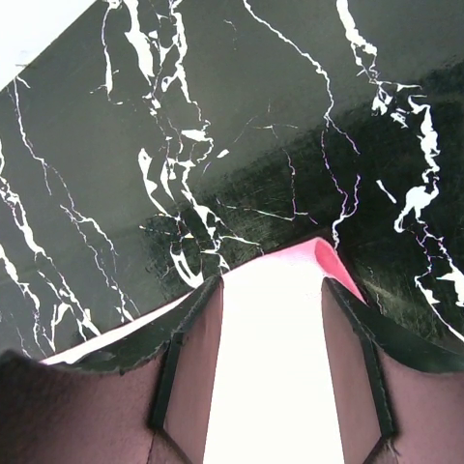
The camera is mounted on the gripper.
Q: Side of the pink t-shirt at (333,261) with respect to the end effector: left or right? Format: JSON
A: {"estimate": "right"}
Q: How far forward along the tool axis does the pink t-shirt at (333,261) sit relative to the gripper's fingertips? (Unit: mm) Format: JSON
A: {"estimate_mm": 17}
